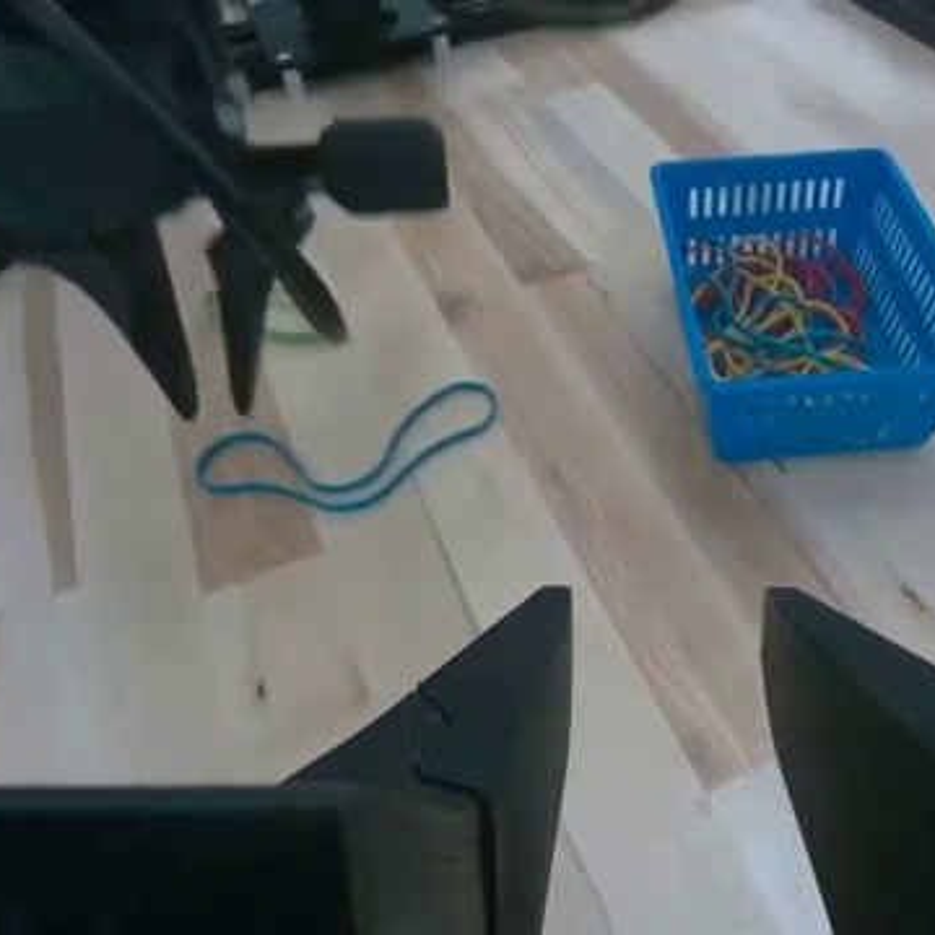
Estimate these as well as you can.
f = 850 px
1. how far ahead of the gripper tips is the blue basket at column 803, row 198 along its axis
Tell me briefly.
About 332 mm.
2. The blue basket — how much sideways and how much up or down to line up? Answer in a sentence.
Move 92 mm right and 37 mm up to align with the blue basket.
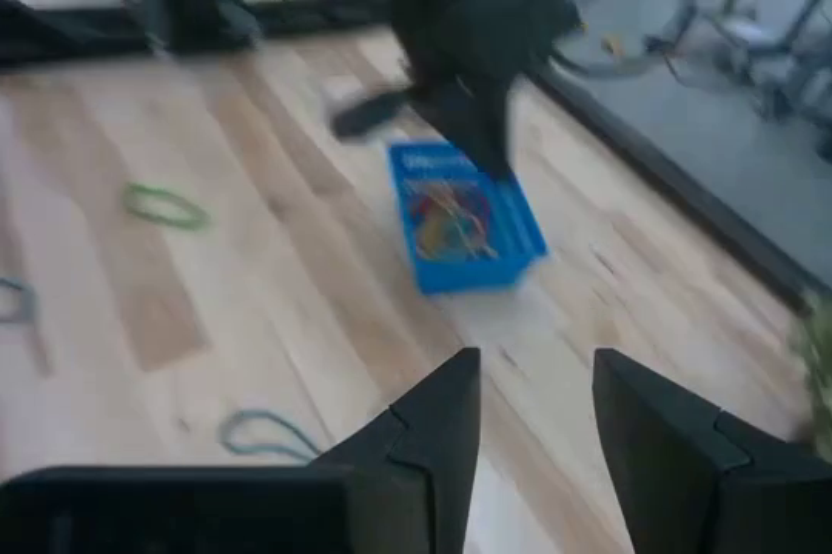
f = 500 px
3. how far ahead of the gripper tips is the blue basket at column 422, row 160 along its axis
Tell me briefly.
About 396 mm.
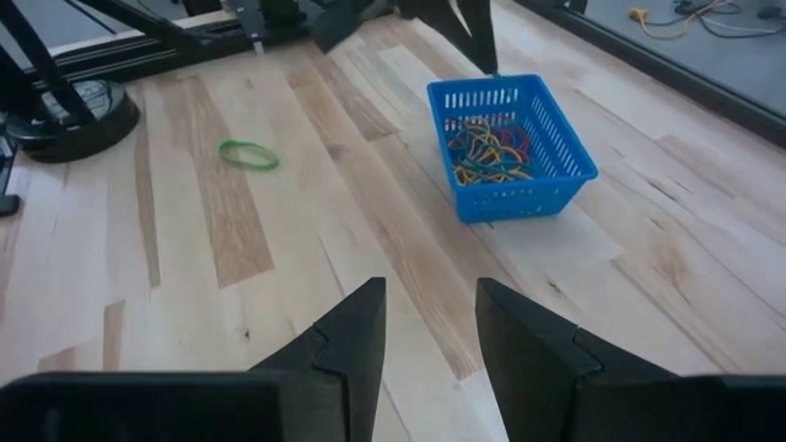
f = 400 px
4. how far ahead of the gripper tips is the blue basket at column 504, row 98 along its axis
Tell me briefly.
About 332 mm.
